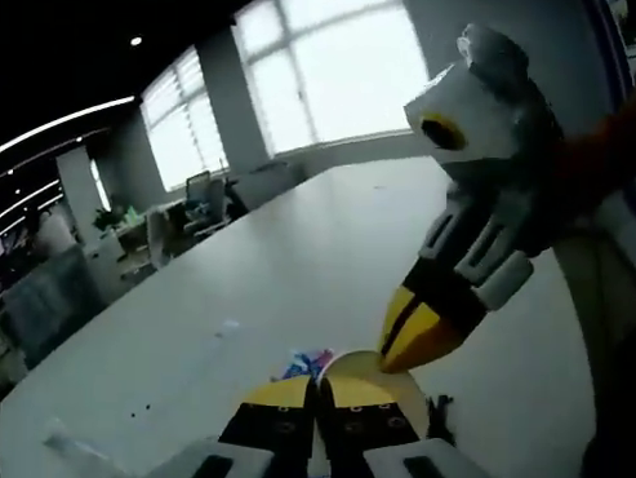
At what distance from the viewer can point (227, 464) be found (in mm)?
48

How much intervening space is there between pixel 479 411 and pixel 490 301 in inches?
8.47

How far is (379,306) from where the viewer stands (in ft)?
1.444

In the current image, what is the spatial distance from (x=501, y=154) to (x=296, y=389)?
13.2cm

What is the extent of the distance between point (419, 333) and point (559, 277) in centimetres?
39.9

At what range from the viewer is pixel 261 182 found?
2415 mm

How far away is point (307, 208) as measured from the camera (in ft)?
3.526

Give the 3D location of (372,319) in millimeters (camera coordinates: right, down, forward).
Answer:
(85, 129, 417)

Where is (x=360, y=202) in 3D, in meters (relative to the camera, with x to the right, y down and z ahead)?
(0.147, -0.128, 0.943)

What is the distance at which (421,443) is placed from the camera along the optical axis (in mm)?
54

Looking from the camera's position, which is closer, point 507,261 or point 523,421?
point 507,261

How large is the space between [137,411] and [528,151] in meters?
0.609

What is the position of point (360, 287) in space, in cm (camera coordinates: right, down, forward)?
(8.0, 9.1, 50.7)

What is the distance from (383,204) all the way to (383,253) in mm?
312

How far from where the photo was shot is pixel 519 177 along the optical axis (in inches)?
3.95

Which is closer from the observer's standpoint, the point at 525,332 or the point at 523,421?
the point at 523,421

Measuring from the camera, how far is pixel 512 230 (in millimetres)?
107

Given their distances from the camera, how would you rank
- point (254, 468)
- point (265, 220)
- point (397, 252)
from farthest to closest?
point (265, 220), point (397, 252), point (254, 468)

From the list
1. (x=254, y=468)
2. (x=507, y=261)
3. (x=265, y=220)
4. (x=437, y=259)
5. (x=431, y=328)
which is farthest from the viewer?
(x=265, y=220)

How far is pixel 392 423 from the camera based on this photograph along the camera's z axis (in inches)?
2.63

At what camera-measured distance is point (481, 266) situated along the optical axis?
0.401ft

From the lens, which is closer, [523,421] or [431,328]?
[431,328]

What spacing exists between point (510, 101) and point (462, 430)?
30.1cm
